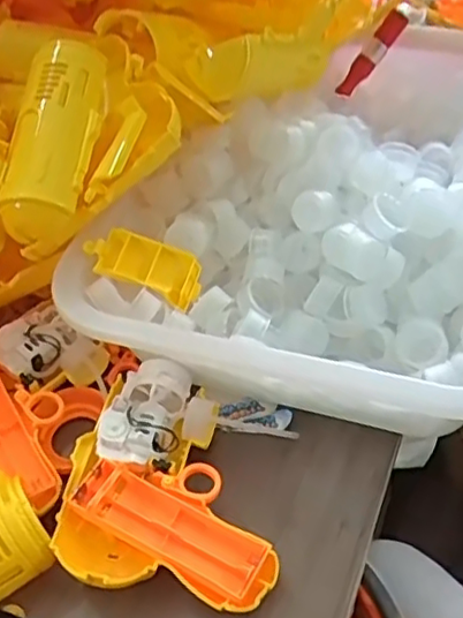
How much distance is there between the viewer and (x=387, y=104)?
1.996ft

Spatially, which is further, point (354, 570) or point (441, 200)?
point (441, 200)

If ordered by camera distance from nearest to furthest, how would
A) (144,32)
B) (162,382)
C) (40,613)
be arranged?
(40,613), (162,382), (144,32)

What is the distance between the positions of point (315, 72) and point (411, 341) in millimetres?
241

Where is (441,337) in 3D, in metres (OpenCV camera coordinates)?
(0.124, 0.017, 0.411)

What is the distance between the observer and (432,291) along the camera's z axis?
43.8 cm

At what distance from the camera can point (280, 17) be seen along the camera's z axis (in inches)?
20.89

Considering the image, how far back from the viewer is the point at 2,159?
0.446 metres

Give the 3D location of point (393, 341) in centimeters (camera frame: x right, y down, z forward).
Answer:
(9.8, 2.0, 42.3)

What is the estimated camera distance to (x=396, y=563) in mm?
555

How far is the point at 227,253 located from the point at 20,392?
0.537ft

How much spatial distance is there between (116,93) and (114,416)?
211mm

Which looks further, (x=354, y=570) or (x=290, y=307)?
(x=290, y=307)

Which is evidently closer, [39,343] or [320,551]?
[320,551]

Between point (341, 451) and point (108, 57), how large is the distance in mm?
311

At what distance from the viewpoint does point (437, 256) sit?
46.0 cm

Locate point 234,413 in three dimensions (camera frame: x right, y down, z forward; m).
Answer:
(0.002, 0.069, 0.461)

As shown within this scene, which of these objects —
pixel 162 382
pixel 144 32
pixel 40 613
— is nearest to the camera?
pixel 40 613

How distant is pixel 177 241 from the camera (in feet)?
1.547

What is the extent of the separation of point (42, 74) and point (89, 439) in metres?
0.238

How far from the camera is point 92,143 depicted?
45.1cm

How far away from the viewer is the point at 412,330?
0.417 meters

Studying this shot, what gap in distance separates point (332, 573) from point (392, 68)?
0.421m
